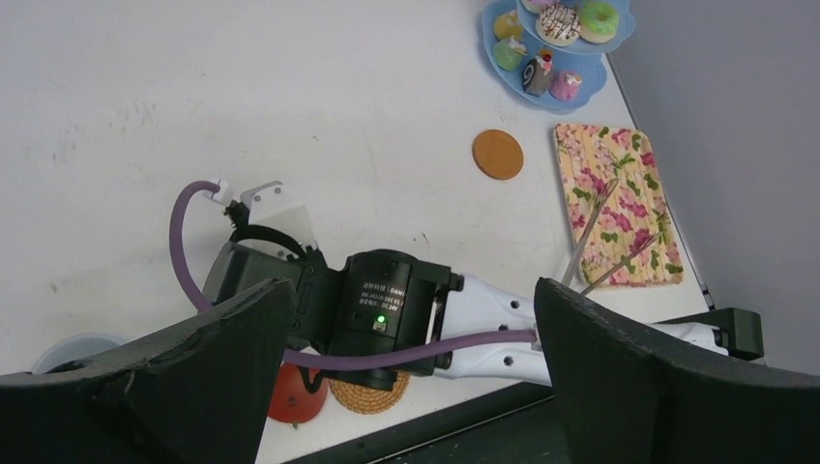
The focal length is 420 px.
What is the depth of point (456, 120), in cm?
69.4
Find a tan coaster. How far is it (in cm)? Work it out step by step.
Location: (366, 400)
Edge pixels: (336, 398), (405, 391)
Size in the image = sqrt((405 - 336)**2 + (398 - 391)**2) = 69 px
Actual size ~ 8.9 cm
Distance = focal length * actual size / size in the image = 420 * 8.9 / 69 = 54.2 cm
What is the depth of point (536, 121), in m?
0.742
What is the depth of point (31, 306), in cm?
46.0
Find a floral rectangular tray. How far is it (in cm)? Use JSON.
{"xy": [604, 154], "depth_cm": 76.3}
